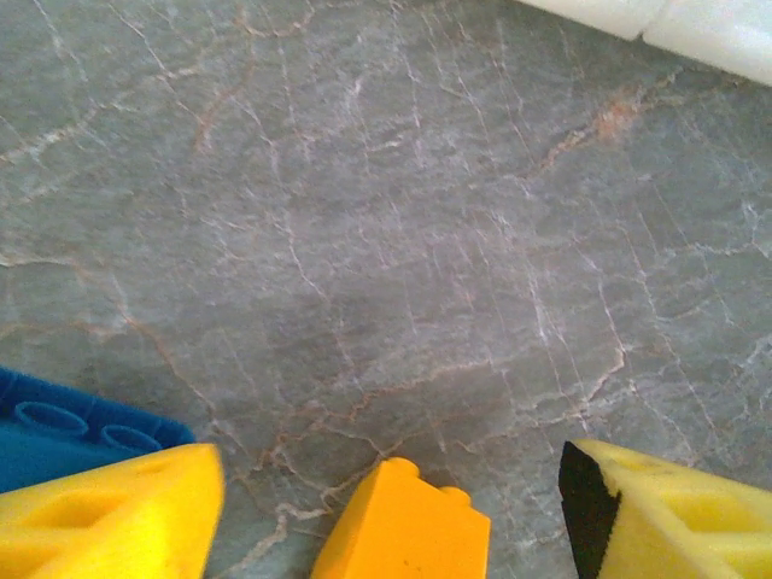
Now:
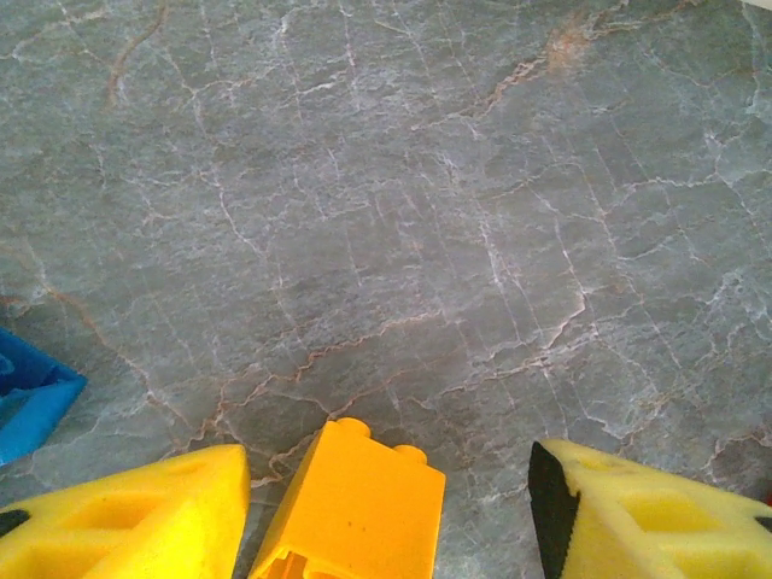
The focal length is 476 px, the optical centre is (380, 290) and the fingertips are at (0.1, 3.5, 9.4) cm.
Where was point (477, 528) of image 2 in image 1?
[513, 572]
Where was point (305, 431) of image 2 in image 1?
[357, 467]
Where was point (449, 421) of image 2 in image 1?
[491, 466]
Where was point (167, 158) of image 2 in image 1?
[244, 204]
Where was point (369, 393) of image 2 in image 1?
[418, 435]
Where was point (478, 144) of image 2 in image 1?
[530, 204]
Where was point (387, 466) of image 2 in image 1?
[438, 507]
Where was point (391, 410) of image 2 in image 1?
[438, 452]
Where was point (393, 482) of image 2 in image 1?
[443, 523]
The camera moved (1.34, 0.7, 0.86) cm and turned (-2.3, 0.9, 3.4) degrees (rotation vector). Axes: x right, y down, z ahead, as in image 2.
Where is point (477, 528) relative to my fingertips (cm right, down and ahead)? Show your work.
Same point in image 1: (513, 572)
Lens distortion: small
Corrected for the turn = (513, 572) rotated by (2.3, -0.9, -3.4) degrees = (518, 538)
Shift in x = 518 - 477 = 41 px
Pixels from centre = 518 - 380 = 138 px
Depth = (focal length × move right - pixels from centre × move ahead) / shift = (476 × 1.34 - 138 × 0.86) / 41 = (637.84 - 118.68) / 41 = 519.16 / 41 = 12.7 cm
Right of the camera = (x - centre x) × depth / focal length = (477 - 380) × 12.7 / 476 = 2.6 cm
Down from the camera = (y - centre y) × depth / focal length = (528 - 290) × 12.7 / 476 = 6.3 cm
From the fingertips = (right, down, depth) - fingertips = (2.6, 6.3, 12.7) - (0.1, 3.5, 9.4) = (2.5, 2.8, 3.3) cm
Between the fingers? no
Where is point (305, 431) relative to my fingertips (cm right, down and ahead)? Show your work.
Same point in image 1: (357, 467)
Lens distortion: small
Corrected for the turn = (357, 467) rotated by (2.3, -0.9, -3.4) degrees = (360, 447)
Shift in x = 360 - 305 = 55 px
Pixels from centre = 360 - 380 = -20 px
Depth = (focal length × move right - pixels from centre × move ahead) / shift = (476 × 1.34 - (-20) × 0.86) / 55 = (637.84 - (-17.2)) / 55 = 655.04 / 55 = 11.9 cm
Right of the camera = (x - centre x) × depth / focal length = (305 - 380) × 11.9 / 476 = -1.9 cm
Down from the camera = (y - centre y) × depth / focal length = (431 - 290) × 11.9 / 476 = 3.5 cm
From the fingertips = (right, down, depth) - fingertips = (-1.9, 3.5, 11.9) - (0.1, 3.5, 9.4) = (-2.0, 0.0, 2.5) cm
Between the fingers? no
